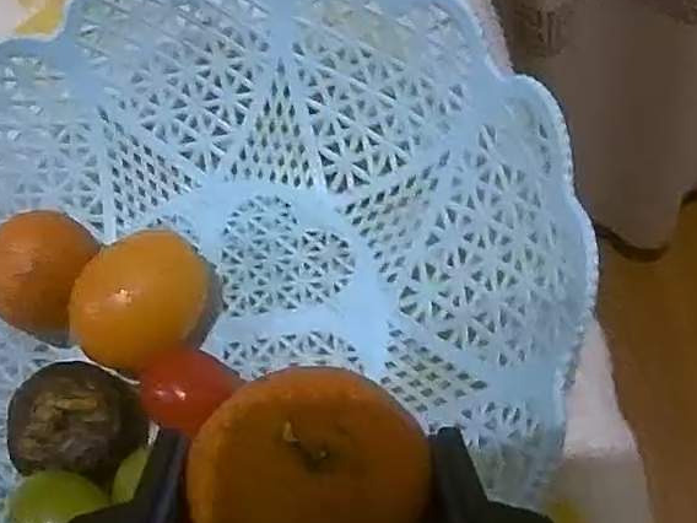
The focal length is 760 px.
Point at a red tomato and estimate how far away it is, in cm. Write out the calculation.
Position in the image: (184, 386)
Opposite edges: (152, 418), (210, 356)
Size in the image = √((210 - 152)² + (418 - 356)²) = 85 px
Physical size ≈ 2.3 cm
Depth = focal length · physical size / size in the image = 760 · 2.3 / 85 = 20.6 cm
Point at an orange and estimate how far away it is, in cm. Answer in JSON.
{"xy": [313, 468], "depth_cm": 10.1}
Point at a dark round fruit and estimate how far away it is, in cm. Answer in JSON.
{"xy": [75, 419], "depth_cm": 20.1}
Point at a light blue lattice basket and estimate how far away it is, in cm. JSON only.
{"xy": [374, 192], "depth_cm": 22.6}
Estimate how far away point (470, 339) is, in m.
0.191
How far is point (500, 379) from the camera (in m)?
0.171
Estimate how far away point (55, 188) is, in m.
0.250
